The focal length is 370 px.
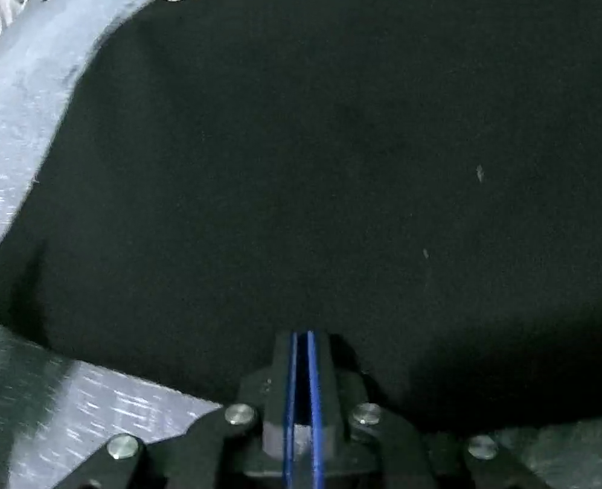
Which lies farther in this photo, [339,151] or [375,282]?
[339,151]

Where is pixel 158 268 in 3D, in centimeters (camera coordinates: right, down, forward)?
(-6.6, 1.1, 16.3)

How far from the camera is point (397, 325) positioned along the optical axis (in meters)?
0.12

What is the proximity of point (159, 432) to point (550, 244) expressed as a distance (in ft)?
0.57

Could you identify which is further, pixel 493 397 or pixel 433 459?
pixel 493 397

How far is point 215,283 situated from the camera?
0.499 ft

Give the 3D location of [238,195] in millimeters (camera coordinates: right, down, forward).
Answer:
(-28, -22, 165)

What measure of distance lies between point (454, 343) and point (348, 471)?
2.59 inches

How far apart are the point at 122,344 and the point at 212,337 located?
5.0 centimetres

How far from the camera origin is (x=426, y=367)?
0.376 ft

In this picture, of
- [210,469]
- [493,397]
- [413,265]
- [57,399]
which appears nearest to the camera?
[210,469]

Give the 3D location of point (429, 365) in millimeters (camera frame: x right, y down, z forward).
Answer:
(43, 41, 114)

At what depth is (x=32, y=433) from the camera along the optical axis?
6.04 inches

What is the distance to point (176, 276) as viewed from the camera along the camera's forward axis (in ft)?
0.52

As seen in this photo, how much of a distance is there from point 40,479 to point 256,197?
204 millimetres

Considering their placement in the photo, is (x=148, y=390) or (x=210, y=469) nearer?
(x=210, y=469)

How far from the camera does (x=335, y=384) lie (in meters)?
0.09

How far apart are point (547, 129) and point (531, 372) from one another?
0.341ft

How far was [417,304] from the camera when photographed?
124 mm

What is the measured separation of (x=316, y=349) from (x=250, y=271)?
5.1 cm

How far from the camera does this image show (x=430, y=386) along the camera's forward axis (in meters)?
0.11

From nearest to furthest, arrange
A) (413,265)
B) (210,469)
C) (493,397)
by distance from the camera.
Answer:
(210,469), (493,397), (413,265)

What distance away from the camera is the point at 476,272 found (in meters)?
0.12
